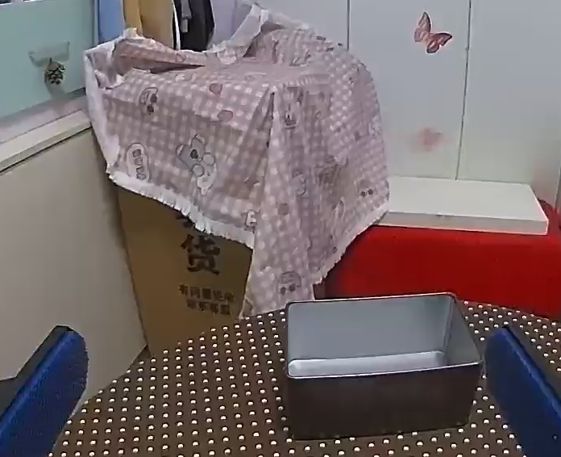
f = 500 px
The camera sees the red stool at 458,260 at a depth of 141 cm.
The estimated depth of the point at 295,323 from the camera is 42 cm.
The depth of the point at 187,6 is 140 cm.
The camera sees the pink checked cloth at 244,126 at a depth of 95 cm.
Looking through the camera, the point at 292,183 is about 101 cm away.
The 3D distance between the pink checked cloth at 244,126 and the red stool at 458,260 comes to 81 cm.
